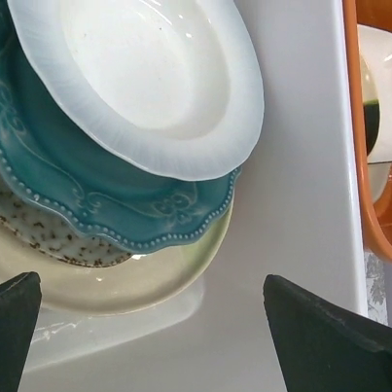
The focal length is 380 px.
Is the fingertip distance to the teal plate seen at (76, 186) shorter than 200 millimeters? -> yes
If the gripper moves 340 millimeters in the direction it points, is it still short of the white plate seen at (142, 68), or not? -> no
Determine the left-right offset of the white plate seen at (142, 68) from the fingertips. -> 7 millimeters to the left
